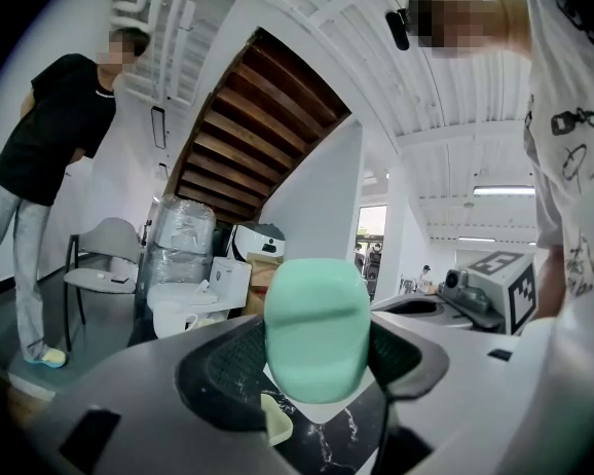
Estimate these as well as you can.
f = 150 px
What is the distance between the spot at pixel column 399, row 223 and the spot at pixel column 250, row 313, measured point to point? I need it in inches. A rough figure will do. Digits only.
76
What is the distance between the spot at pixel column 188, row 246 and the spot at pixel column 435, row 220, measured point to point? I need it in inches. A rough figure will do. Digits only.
216
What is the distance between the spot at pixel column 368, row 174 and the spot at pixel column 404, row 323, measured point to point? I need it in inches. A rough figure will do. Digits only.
112
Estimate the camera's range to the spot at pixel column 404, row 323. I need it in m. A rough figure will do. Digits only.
0.06
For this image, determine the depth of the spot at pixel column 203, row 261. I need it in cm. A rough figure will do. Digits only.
128
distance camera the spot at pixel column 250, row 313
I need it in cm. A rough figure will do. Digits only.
111
